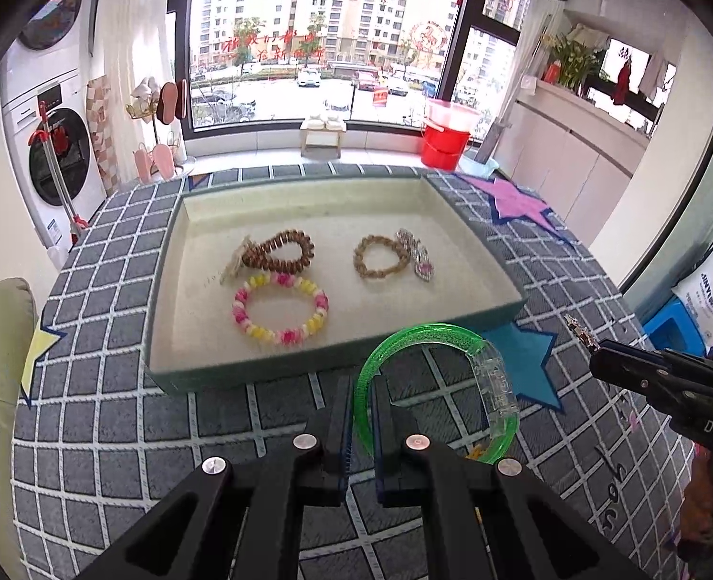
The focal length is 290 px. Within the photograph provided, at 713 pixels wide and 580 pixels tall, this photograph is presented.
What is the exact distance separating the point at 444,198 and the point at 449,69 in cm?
189.9

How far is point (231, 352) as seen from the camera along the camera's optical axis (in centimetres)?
18.9

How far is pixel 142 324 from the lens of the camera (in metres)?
0.19

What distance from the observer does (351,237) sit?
0.29 m

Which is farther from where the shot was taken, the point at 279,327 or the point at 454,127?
the point at 454,127

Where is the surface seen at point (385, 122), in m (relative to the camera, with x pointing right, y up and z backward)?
(0.197, 1.176, -1.815)

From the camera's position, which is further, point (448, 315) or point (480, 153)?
point (480, 153)

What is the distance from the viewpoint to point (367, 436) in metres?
0.11

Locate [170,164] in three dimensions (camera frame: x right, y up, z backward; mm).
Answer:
(-1065, 736, -1337)

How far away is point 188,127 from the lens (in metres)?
1.48

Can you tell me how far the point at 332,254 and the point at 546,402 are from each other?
0.748ft

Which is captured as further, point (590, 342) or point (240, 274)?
point (240, 274)

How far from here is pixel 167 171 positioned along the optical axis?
134.0 cm

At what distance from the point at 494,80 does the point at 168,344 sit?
2.40m

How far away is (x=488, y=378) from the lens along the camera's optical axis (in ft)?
0.41

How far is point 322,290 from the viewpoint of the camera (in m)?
0.23

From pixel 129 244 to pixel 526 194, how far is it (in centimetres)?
62.1

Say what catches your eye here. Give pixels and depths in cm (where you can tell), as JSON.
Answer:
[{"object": "pale cushion", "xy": [2, 355]}, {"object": "pink-and-yellow bead bracelet", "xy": [280, 309]}, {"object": "sparkly pink clip", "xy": [419, 262], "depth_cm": 26.6}, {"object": "clear green bangle", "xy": [435, 383]}, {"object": "small stool", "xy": [322, 134], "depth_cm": 163.9}, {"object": "gold rope bracelet", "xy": [379, 256]}]
